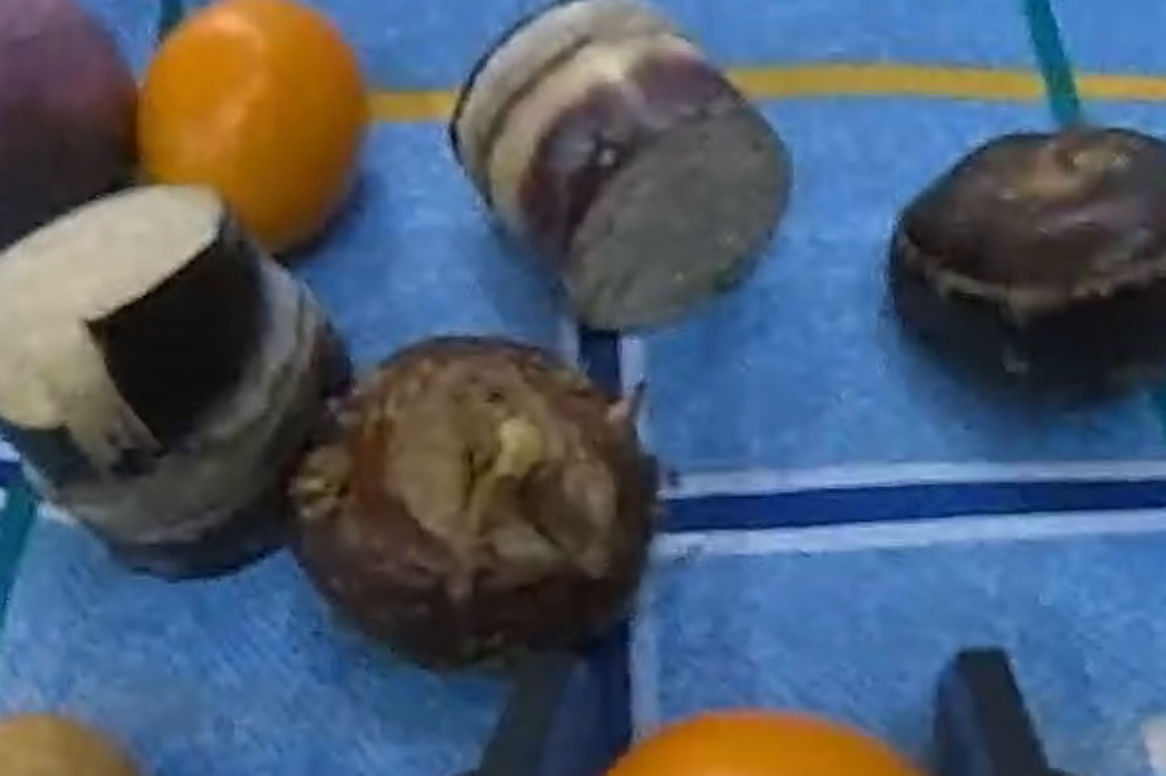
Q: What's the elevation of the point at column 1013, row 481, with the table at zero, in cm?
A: 0.0
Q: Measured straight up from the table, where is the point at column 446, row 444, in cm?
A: 1.9
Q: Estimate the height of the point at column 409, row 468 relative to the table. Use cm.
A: 1.9
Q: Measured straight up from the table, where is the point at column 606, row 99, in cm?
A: 3.0
